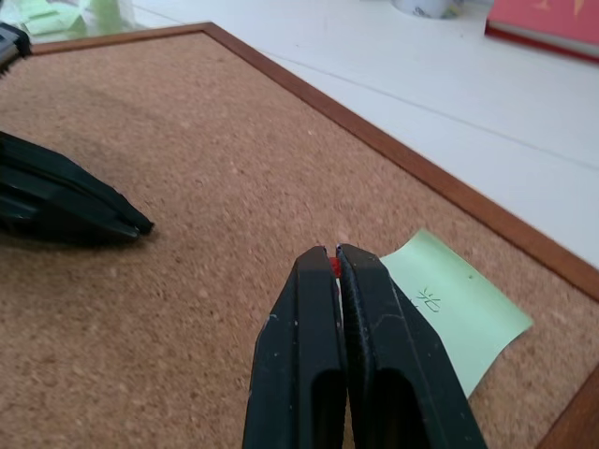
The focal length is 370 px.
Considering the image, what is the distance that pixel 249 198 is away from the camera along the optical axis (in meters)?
0.173

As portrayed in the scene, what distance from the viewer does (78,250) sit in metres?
0.143

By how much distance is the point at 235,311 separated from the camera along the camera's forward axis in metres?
0.130

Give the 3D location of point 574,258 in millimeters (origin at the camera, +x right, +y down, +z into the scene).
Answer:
(123, 15, 160)

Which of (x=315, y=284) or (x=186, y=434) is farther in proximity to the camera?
(x=186, y=434)

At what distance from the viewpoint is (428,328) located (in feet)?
0.218

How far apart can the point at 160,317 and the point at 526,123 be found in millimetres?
297

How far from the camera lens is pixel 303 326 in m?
0.065

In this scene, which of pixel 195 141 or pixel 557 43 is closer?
pixel 195 141

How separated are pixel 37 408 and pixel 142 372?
0.028 metres

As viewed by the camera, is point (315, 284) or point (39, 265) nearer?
point (315, 284)

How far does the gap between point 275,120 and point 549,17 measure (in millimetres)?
359

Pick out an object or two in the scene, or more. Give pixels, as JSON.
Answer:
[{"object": "red pushpin", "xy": [334, 266]}]

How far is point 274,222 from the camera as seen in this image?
16.3 cm

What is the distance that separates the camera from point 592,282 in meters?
0.152

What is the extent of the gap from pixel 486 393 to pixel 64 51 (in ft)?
1.107

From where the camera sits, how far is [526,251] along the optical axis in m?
0.162

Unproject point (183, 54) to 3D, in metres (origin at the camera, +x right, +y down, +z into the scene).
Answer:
(-0.088, -0.134, 0.289)
